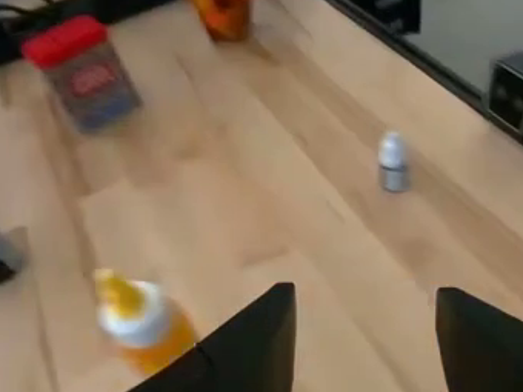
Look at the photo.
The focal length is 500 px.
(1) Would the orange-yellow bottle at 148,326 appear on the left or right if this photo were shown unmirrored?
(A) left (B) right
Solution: A
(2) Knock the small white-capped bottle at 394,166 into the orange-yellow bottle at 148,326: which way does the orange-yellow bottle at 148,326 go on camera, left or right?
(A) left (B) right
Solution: A
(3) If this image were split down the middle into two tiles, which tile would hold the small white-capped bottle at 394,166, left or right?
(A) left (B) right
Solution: B
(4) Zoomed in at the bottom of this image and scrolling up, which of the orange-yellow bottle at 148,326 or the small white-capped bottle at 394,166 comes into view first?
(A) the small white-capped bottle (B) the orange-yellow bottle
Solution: B
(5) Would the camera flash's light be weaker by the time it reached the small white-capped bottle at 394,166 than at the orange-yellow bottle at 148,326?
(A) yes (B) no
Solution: A
